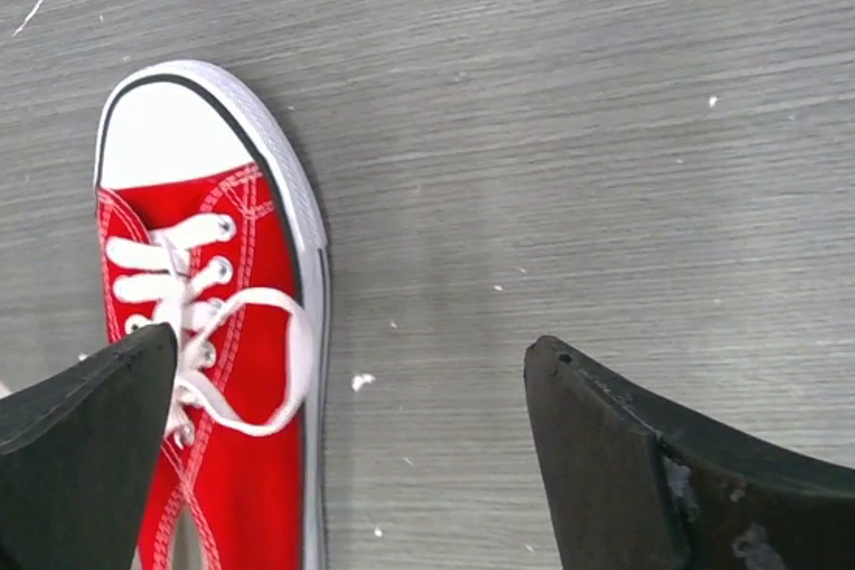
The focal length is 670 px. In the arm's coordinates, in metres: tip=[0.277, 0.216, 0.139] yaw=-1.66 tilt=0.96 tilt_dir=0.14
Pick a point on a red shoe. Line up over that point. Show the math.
Red shoe: at (212, 225)
Spot straight below the gripper: (450, 329)
Gap right in the picture ~ -0.081 m
Gap up in the picture ~ 0.039 m
Picture right, in the arm's axes = (cos(yaw), sin(yaw)) = (cos(-1.66), sin(-1.66)) = (-0.089, -0.996)
Picture up, in the arm's axes = (-sin(yaw), cos(yaw)) = (0.996, -0.089)
Move = gap right * picture right + gap up * picture up = -0.081 * (-0.089, -0.996) + 0.039 * (0.996, -0.089) = (0.046, 0.077) m
Target = tip + move = (0.277, 0.216) + (0.046, 0.077) = (0.323, 0.293) m
Length of the move = sqrt(0.046**2 + 0.077**2) = 0.090 m
Lined up before moving (within 0.02 m)? 0.090 >= 0.02, so no
